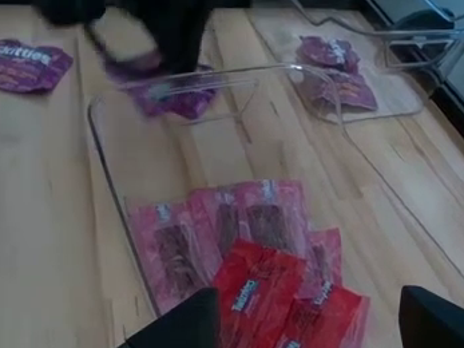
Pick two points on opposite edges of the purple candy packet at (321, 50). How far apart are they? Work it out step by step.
Physical size ≈ 7.2 cm
Opposite edges: (299, 46), (358, 59)
Size in pixels = √((358 − 299)² + (59 − 46)²) = 60 px
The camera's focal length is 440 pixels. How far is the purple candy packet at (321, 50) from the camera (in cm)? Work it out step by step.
Distance from the camera = focal length × physical size / size in pixels = 440 × 7.2 / 60 = 52.8 cm
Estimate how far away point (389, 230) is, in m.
0.37
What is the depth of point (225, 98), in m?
0.45
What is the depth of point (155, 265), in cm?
31.3
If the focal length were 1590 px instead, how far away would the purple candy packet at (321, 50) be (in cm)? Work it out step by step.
Distance from the camera = focal length × physical size / size in pixels = 1590 × 7.2 / 60 = 190.8 cm
